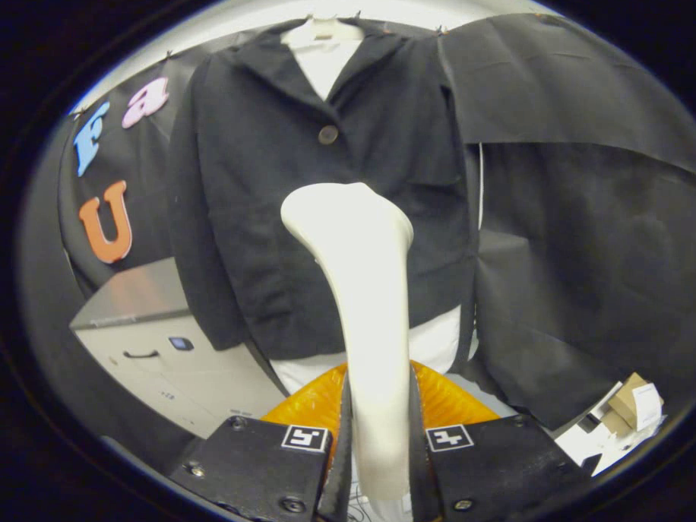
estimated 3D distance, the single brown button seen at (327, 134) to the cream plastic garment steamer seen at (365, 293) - 23.5 centimeters
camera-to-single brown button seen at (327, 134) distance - 25.2 centimeters
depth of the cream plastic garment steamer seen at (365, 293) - 11.6 centimeters
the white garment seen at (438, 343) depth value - 37.1 centimeters
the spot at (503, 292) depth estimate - 84.2 centimeters
